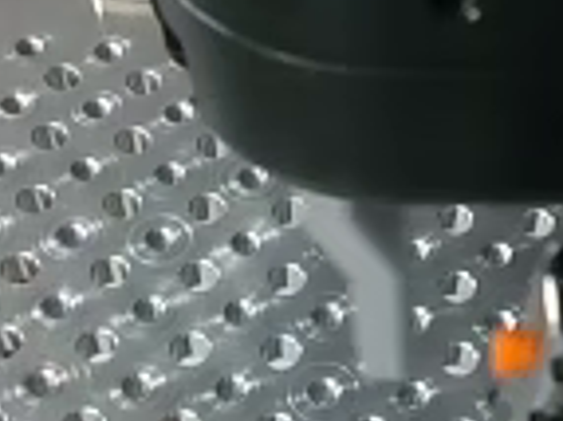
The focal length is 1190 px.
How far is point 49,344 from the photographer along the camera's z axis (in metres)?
0.270

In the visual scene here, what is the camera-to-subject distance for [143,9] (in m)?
0.335

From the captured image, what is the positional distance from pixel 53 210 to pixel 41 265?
0.052 feet

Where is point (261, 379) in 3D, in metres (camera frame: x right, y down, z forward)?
(-0.004, 0.037, 0.262)

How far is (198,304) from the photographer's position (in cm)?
27.5

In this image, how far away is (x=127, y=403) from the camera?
0.854 ft

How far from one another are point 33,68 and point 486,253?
126mm

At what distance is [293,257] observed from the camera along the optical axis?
0.283m

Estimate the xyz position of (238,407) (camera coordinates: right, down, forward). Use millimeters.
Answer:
(-9, 42, 259)

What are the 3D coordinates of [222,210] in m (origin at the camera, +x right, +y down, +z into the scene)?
(-0.014, 0.000, 0.293)

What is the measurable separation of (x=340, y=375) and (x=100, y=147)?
0.087 m

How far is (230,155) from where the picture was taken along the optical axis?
303 millimetres

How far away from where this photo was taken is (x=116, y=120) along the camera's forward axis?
1.016 feet

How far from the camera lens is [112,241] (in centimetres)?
28.6

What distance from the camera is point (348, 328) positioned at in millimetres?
270
